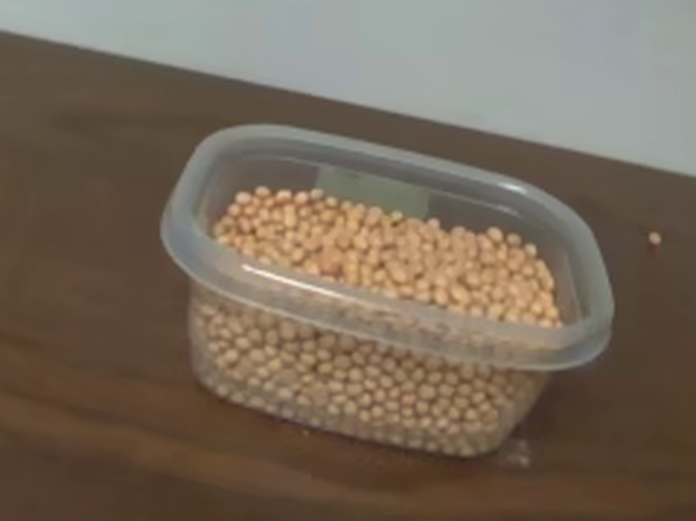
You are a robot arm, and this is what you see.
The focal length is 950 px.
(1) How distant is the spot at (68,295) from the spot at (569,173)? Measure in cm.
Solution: ~34.1 cm
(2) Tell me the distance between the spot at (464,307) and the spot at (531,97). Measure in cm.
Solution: ~31.0 cm
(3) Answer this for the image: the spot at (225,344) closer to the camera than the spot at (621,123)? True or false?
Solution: True
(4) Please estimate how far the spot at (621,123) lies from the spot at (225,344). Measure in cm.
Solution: ~38.5 cm
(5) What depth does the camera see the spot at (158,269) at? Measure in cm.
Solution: ~41.7 cm
